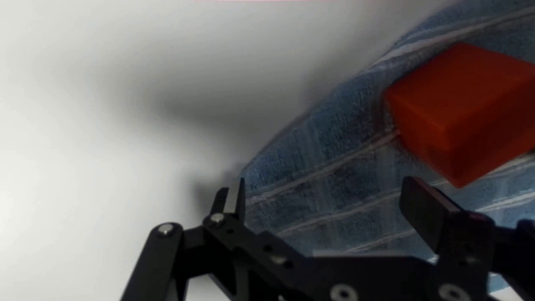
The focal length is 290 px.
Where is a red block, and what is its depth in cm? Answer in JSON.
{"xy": [455, 113], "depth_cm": 13.4}
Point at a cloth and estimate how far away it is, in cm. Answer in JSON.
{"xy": [330, 175], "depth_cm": 19.1}
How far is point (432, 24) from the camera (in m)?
0.156
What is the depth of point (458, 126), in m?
0.133
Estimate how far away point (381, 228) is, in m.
0.245
